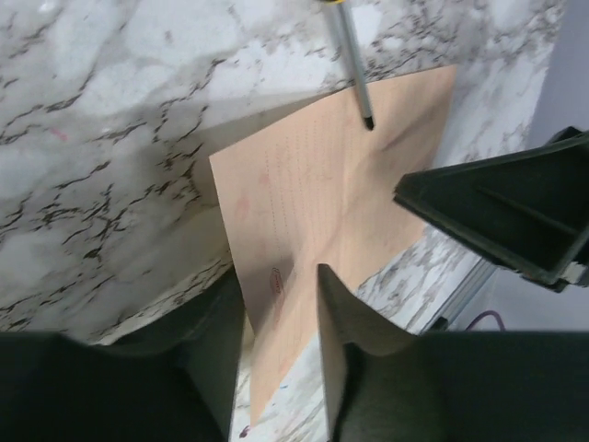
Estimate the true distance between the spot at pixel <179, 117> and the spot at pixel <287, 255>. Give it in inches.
3.6 in
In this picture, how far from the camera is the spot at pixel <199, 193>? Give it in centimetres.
13.9 cm
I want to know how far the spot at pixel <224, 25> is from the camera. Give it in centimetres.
12.1 cm
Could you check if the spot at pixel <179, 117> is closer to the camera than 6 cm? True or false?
false
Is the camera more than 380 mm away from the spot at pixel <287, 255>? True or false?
false
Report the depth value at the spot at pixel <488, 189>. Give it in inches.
6.9 in
